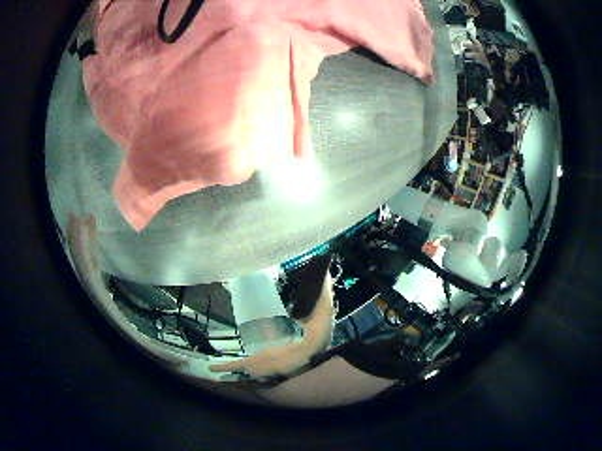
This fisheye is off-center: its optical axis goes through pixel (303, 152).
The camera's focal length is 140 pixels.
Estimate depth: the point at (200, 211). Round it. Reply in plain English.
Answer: As far as I can tell, the point at (200, 211) is 0.10 m from the camera.
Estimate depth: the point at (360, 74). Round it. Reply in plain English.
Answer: As far as I can tell, the point at (360, 74) is 0.14 m from the camera.
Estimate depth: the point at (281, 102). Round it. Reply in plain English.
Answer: As far as I can tell, the point at (281, 102) is 0.09 m from the camera.
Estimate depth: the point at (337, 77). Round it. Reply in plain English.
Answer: As far as I can tell, the point at (337, 77) is 0.13 m from the camera.
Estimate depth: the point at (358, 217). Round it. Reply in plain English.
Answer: As far as I can tell, the point at (358, 217) is 0.20 m from the camera.
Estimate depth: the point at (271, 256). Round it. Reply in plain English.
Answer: As far as I can tell, the point at (271, 256) is 0.14 m from the camera.
